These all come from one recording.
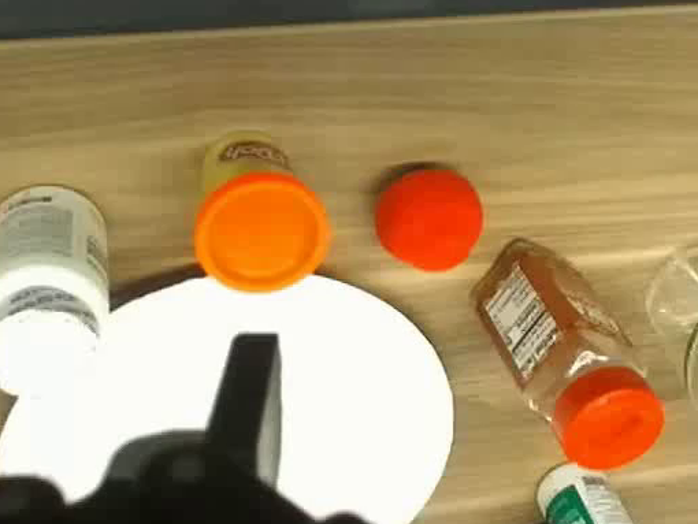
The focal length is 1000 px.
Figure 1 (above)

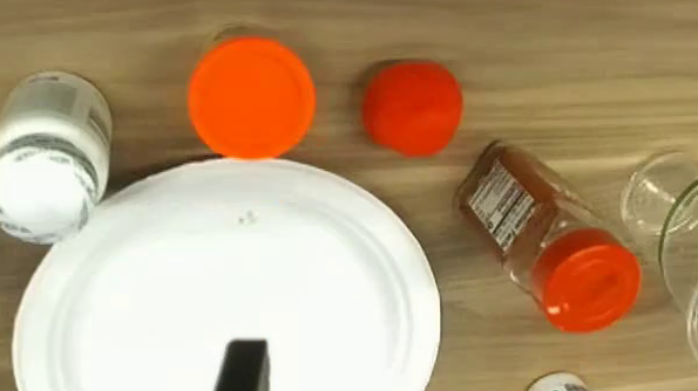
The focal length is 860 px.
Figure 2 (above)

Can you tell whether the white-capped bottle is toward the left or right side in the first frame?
Left.
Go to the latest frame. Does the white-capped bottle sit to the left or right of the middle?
Left.
